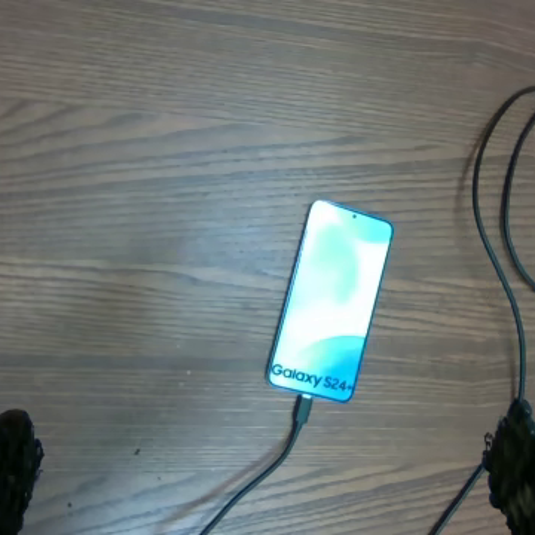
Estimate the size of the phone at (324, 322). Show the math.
Actual size ≈ 15.8 cm
Opposite edges: (307, 393), (353, 208)
Size in the image = sqrt((353 - 307)^2 + (393 - 208)^2) = 191 px
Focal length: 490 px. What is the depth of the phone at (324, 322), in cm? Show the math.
Distance from the camera = focal length * actual size / size in the image = 490 * 15.8 / 191 = 40.5 cm
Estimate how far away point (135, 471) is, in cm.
37.5
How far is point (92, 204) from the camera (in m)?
0.374
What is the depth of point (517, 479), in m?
0.091
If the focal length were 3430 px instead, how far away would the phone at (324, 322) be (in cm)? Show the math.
Distance from the camera = focal length * actual size / size in the image = 3430 * 15.8 / 191 = 283.7 cm
